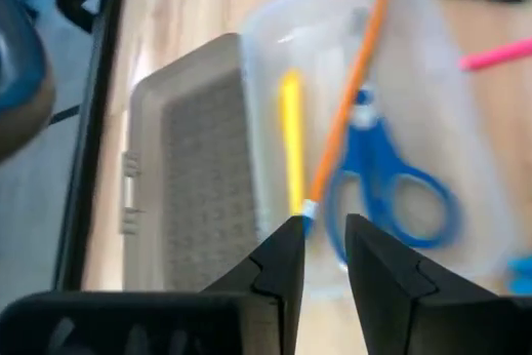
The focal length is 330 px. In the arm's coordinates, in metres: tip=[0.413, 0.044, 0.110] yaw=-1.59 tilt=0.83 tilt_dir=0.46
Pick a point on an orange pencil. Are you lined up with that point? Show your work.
Orange pencil: at (343, 107)
Going straight down, the gripper lands at: (396, 263)
Error right in the picture ≈ -0.020 m
Error up in the picture ≈ 0.101 m
Picture right, in the arm's axes = (cos(yaw), sin(yaw)) = (cos(-1.59), sin(-1.59)) = (-0.019, -1.000)
Picture up, in the arm's axes = (-sin(yaw), cos(yaw)) = (1.000, -0.019)
Move = error right * picture right + error up * picture up = -0.020 * (-0.019, -1.000) + 0.101 * (1.000, -0.019) = (0.101, 0.018) m
Goal = tip + move = (0.413, 0.044) + (0.101, 0.018) = (0.514, 0.062) m
Length of the move = sqrt(0.101^2 + 0.018^2) = 0.103 m
Lined up (within 0.02 m)? 0.103 >= 0.02, so no
